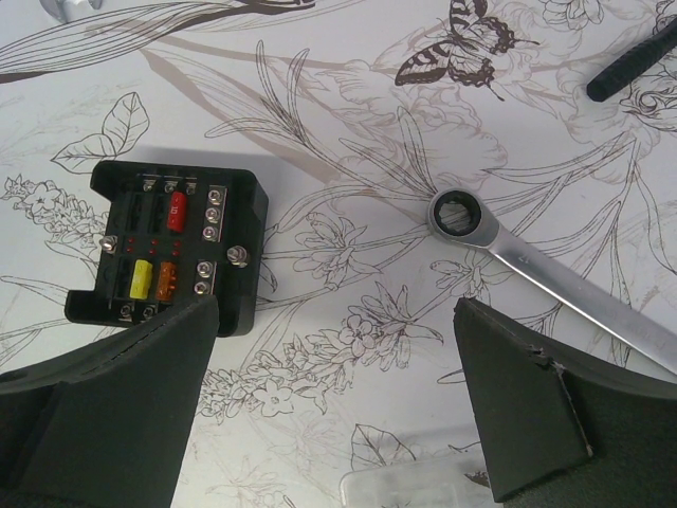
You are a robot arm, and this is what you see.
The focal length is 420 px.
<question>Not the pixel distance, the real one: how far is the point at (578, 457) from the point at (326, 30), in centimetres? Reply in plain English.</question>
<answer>Close to 26.7 centimetres.</answer>
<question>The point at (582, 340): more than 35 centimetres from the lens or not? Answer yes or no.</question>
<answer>no</answer>
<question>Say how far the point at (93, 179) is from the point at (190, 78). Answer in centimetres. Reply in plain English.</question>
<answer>Around 9.2 centimetres, point to point.</answer>
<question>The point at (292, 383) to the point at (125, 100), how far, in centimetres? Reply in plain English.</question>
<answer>The distance is about 20.4 centimetres.</answer>
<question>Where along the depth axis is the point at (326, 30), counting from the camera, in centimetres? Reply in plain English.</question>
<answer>It's 26.4 centimetres away.</answer>
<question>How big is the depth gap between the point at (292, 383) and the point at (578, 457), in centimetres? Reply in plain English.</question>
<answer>By about 15.2 centimetres.</answer>
